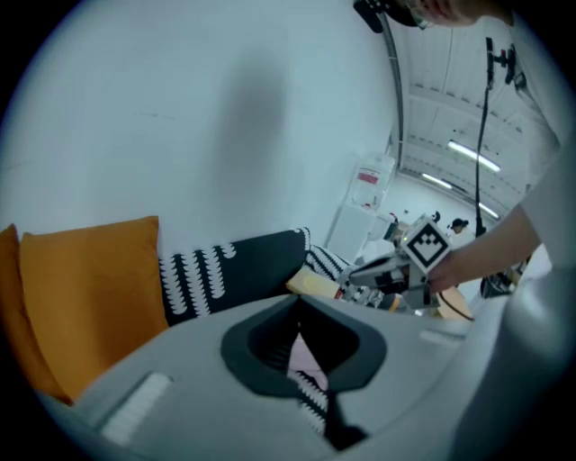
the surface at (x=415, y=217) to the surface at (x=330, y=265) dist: 6.13 m
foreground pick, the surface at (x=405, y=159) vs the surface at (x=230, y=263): the surface at (x=230, y=263)
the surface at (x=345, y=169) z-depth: 0.96 m
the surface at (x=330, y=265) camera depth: 0.74 m
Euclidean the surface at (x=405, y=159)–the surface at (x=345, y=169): 5.14 m
